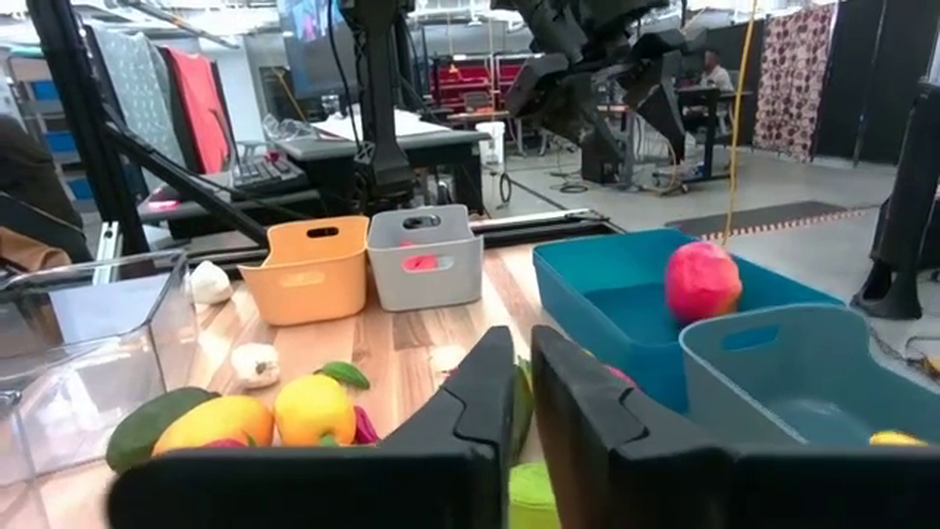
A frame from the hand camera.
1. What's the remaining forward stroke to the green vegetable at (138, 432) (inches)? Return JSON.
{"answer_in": 6.2}
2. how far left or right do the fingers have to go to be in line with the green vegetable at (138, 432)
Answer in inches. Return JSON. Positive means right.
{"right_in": -9.2}
